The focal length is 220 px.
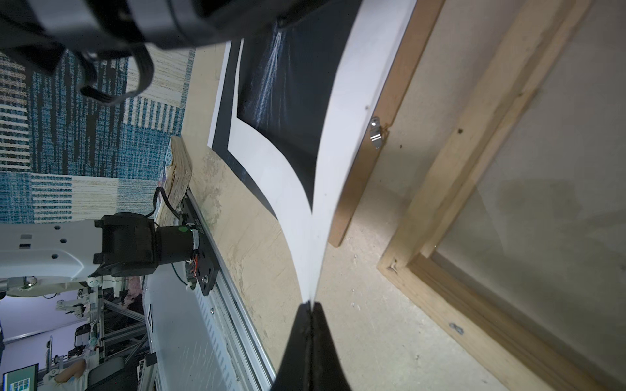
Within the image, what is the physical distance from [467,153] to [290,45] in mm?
203

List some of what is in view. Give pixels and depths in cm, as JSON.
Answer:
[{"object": "small metal clip", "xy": [374, 134], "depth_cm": 16.3}]

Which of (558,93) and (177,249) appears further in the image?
(177,249)

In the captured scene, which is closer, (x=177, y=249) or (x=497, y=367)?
(x=497, y=367)

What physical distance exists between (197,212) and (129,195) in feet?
1.08

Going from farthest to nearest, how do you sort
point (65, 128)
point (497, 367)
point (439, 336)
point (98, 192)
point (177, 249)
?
point (98, 192), point (65, 128), point (177, 249), point (439, 336), point (497, 367)

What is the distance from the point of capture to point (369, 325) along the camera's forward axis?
0.545ft

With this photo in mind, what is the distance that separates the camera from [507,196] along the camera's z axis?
11.3 cm

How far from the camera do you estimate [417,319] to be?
142 mm

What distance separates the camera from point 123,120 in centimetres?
52.6

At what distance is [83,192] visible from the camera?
21.71 inches

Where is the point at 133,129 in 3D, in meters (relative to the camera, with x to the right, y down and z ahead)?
(-0.437, -0.149, 0.547)

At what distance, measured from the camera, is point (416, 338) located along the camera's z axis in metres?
0.14

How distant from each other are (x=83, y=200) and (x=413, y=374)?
2.531ft

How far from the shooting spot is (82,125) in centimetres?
48.9

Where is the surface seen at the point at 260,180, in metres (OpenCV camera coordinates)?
(-0.060, -0.014, 0.271)

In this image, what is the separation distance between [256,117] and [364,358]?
10.20 inches

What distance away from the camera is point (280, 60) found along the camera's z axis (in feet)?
0.80
